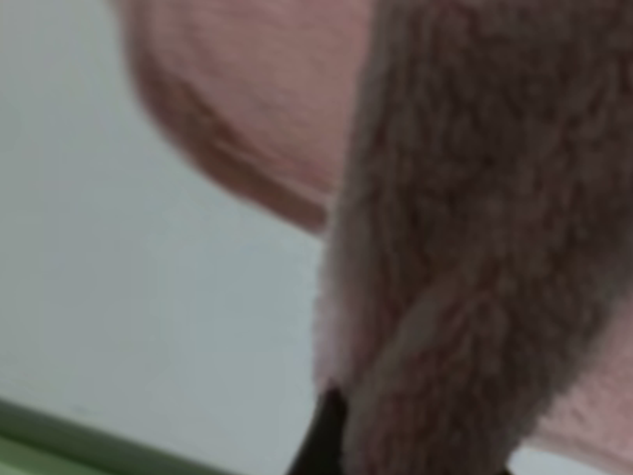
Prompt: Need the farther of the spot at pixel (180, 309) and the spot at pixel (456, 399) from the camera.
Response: The spot at pixel (180, 309) is further.

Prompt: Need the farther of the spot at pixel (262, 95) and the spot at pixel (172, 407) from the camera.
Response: The spot at pixel (172, 407) is further.

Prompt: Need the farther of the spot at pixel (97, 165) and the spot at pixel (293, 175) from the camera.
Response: The spot at pixel (97, 165) is further.

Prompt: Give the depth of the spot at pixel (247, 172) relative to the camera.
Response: 19.4cm.

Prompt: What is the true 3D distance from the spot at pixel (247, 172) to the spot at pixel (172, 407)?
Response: 8.8cm

